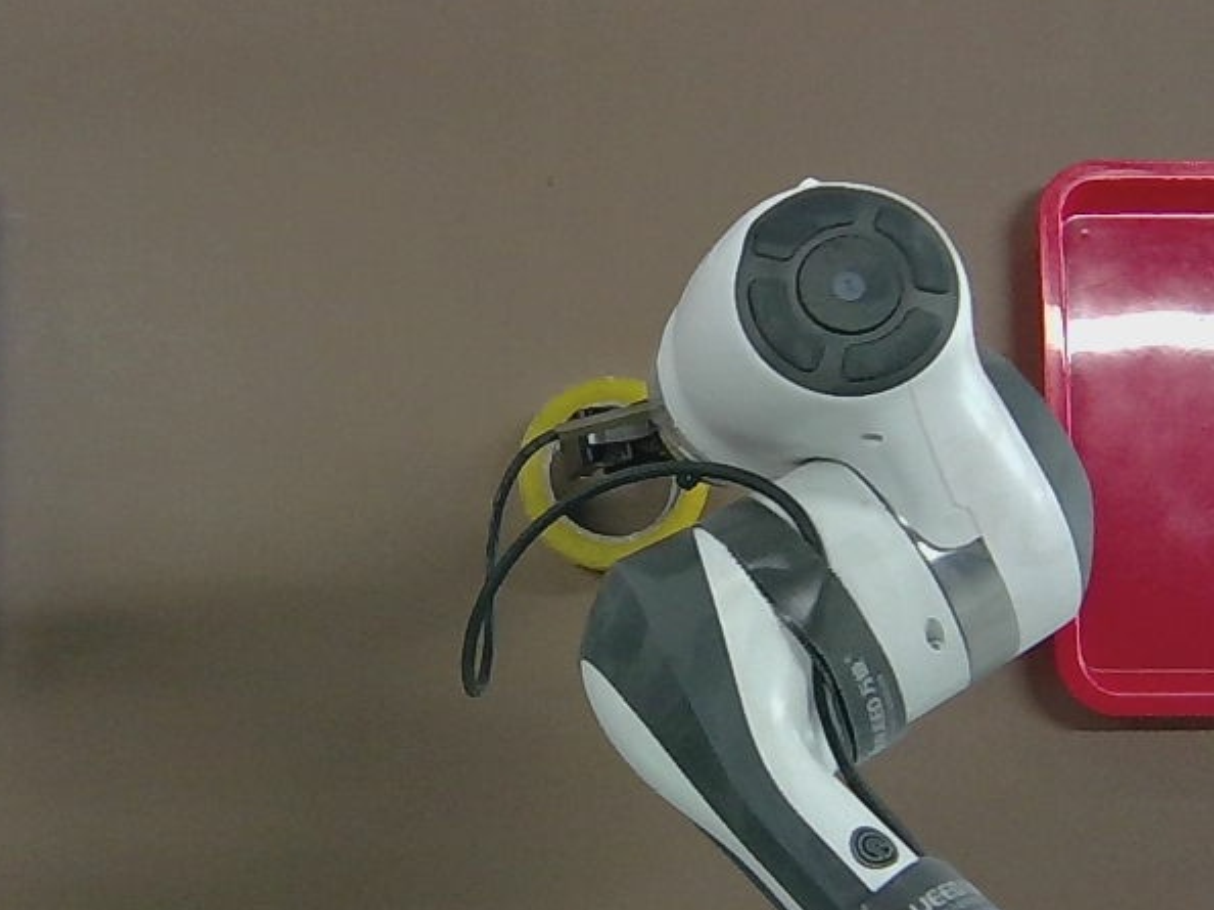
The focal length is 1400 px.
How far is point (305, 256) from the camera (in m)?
0.88
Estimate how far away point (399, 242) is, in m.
0.88
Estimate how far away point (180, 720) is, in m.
0.84
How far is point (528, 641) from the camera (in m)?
0.84
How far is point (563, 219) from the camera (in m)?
0.88
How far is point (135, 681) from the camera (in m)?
0.84
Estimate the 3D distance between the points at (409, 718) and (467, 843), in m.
0.08
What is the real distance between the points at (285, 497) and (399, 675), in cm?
12.9
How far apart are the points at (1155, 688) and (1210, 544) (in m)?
0.10
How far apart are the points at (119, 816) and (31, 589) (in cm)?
14.7
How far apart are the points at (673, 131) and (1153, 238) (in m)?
0.31
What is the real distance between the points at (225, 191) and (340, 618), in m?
0.28
